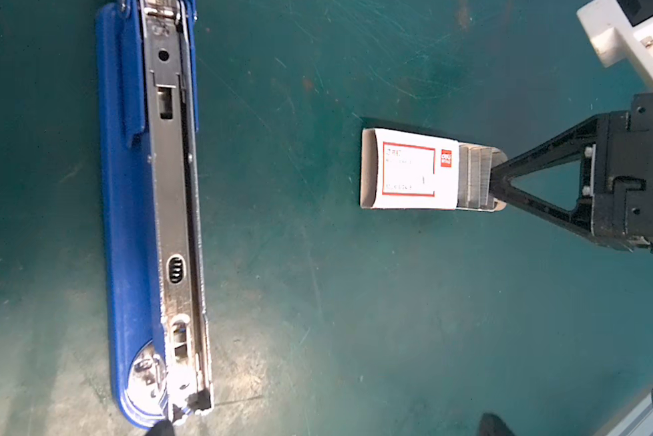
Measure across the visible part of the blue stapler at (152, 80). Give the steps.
Physical span ~ 3.6 cm
Endpoints: (99, 83), (193, 78)
Span in the image = sqrt((193 - 99)**2 + (83 - 78)**2) = 94 px
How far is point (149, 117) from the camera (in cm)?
14.9
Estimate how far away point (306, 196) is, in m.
0.221
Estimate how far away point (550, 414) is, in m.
0.352
